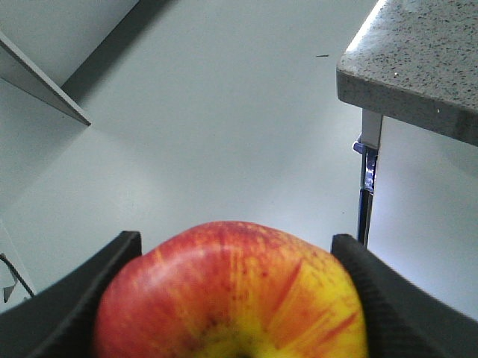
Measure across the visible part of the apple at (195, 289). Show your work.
Real span ≈ 5.8 cm
Edge pixels: (106, 289), (355, 289)
Span in pixels = 355 − 106 = 249 px
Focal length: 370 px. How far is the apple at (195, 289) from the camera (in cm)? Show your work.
Depth = focal length × real span / span in pixels = 370 × 5.8 / 249 = 8.6 cm
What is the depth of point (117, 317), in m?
0.080
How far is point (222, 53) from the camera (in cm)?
152.4
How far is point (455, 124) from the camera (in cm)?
26.5
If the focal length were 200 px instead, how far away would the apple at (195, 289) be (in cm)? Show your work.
Depth = focal length × real span / span in pixels = 200 × 5.8 / 249 = 4.7 cm
